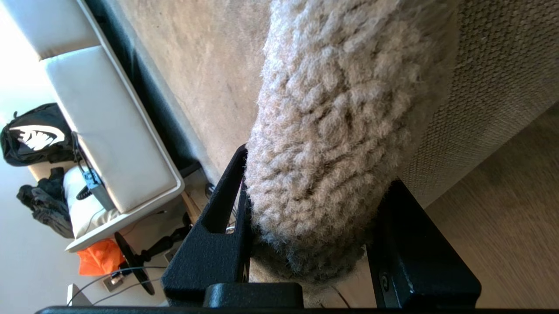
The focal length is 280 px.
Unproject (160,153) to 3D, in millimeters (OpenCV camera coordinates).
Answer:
(-581, -43, 1373)

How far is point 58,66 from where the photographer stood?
122.7 cm

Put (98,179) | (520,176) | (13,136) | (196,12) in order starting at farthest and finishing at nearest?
(13,136) > (98,179) > (196,12) > (520,176)

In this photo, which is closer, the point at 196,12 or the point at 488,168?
the point at 488,168

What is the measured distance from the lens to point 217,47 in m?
0.740

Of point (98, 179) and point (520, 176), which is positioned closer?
point (520, 176)

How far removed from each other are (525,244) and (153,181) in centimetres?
133.5

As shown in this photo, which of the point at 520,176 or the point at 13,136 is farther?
the point at 13,136

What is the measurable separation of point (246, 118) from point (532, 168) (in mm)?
631

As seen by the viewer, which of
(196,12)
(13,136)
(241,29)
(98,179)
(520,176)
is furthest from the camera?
(13,136)

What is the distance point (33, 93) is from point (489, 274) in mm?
2431

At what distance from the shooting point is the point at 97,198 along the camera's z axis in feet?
4.086

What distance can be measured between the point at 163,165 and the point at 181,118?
24.3 cm

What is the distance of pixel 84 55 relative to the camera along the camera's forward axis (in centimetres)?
128.7

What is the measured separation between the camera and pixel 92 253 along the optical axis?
1466 millimetres

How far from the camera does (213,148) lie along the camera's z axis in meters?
1.188

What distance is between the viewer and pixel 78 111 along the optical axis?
123.3 cm

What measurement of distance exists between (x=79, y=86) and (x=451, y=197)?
1477 mm

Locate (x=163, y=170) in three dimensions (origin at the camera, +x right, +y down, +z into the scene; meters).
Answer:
(-0.563, 0.041, 1.370)

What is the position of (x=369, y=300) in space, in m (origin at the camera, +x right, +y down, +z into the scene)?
(0.240, 0.372, 0.759)

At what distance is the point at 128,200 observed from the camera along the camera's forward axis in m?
1.263

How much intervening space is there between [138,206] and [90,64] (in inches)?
27.26

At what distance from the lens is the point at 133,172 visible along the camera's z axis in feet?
4.264
